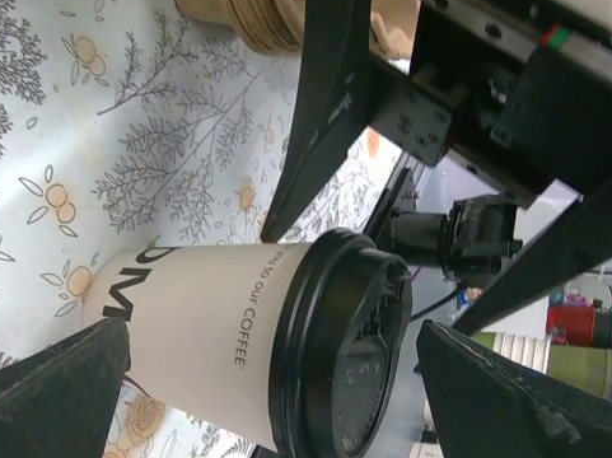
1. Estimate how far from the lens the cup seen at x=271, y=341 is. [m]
About 0.156 metres
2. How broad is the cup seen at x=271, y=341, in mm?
About 72 millimetres
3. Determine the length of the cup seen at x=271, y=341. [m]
About 0.122 metres
